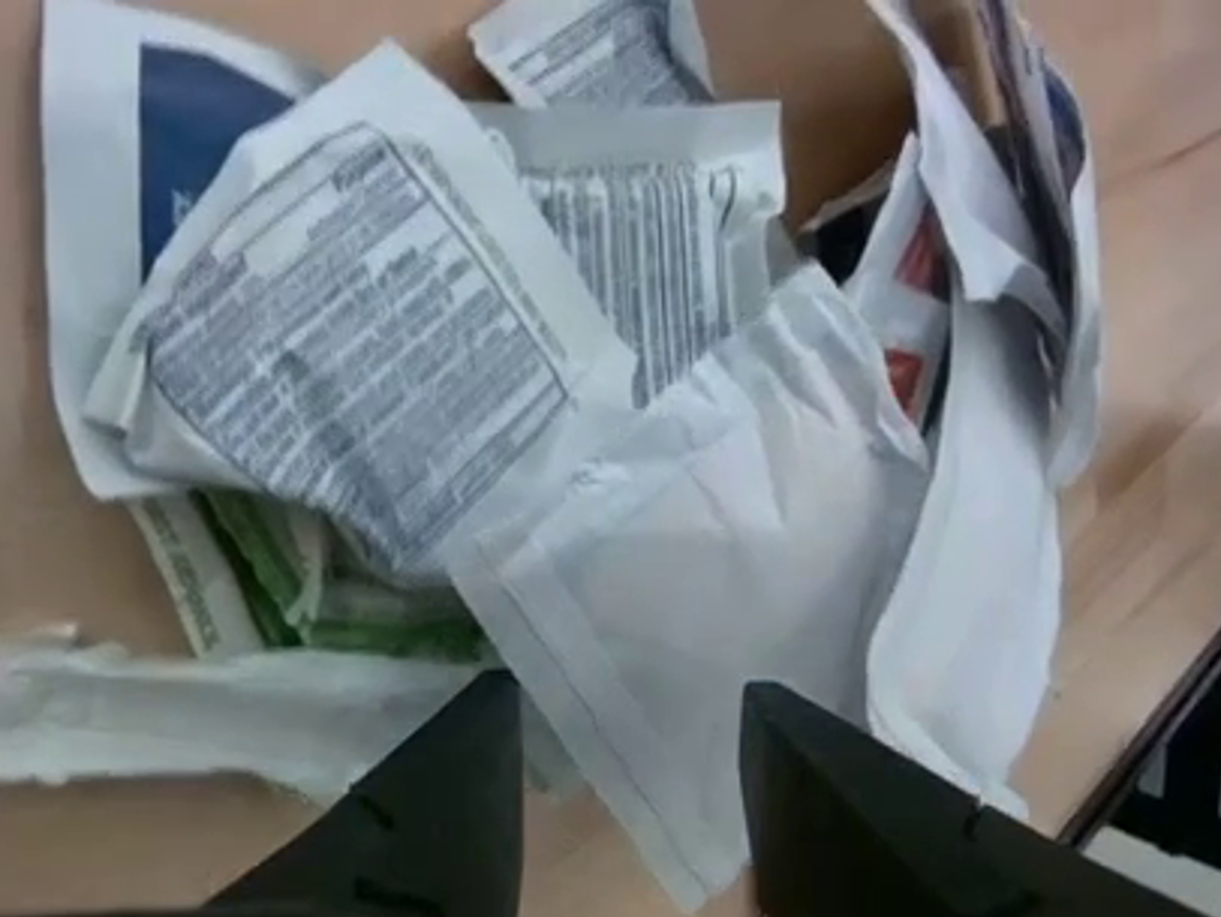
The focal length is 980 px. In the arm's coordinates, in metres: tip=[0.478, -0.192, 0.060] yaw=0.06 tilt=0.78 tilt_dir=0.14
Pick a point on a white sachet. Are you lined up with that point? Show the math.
White sachet: at (711, 572)
Where the gripper would land if it went straight down: (627, 712)
Gap right in the image ≈ 0.013 m
Gap up in the image ≈ 0.014 m
Image right, in the arm's axes = (cos(yaw), sin(yaw)) = (cos(0.06), sin(0.06)) = (0.998, 0.060)
Image up, in the arm's axes = (-sin(yaw), cos(yaw)) = (-0.060, 0.998)
Move = gap right × image right + gap up × image up = 0.013 × (0.998, 0.060) + 0.014 × (-0.060, 0.998) = (0.012, 0.015) m
New position = tip + move = (0.478, -0.192) + (0.012, 0.015) = (0.490, -0.177) m
Length of the move = √(0.012² + 0.015²) = 0.019 m
Lined up (within 0.02 m)? 0.019 < 0.02, so yes
